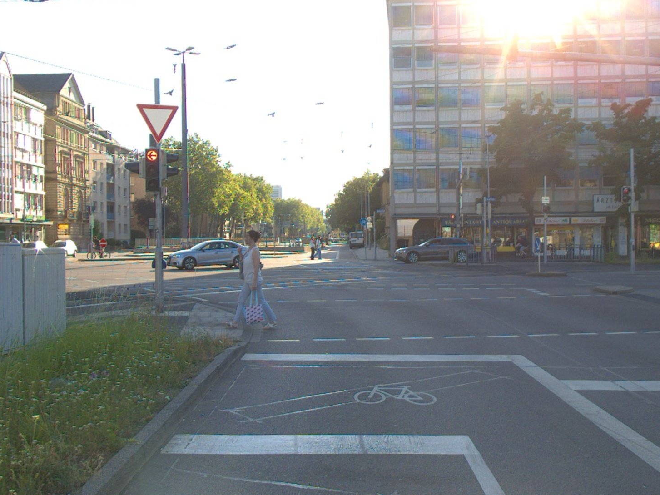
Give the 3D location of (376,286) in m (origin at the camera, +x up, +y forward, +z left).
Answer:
(-1.14, 22.29, -1.43)

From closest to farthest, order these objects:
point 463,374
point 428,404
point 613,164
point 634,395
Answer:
point 428,404, point 634,395, point 463,374, point 613,164

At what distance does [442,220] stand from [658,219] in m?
16.2

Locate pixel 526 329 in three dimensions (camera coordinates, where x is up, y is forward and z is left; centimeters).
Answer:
(-131, 1230, -332)

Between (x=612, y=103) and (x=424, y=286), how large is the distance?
36695 millimetres

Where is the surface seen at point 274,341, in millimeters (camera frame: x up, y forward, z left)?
(-1310, 10723, 806)

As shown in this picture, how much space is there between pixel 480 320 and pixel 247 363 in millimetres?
5990

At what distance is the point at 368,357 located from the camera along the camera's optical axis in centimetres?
935

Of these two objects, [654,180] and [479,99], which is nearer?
[654,180]

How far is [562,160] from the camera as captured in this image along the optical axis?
50419mm

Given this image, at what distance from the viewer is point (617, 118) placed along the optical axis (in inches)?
2047

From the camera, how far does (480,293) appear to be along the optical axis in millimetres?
19328

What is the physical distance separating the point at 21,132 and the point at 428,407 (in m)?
81.0

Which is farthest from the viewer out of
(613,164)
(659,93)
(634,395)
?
(659,93)

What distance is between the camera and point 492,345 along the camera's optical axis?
1047cm

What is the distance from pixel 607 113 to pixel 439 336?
50.5m

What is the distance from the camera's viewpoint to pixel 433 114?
5778 cm

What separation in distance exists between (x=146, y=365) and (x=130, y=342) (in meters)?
1.39

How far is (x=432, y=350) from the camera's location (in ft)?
32.6

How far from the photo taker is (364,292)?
66.1 ft

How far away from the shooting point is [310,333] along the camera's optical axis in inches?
460

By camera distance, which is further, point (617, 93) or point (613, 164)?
point (617, 93)

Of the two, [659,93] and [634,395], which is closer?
[634,395]
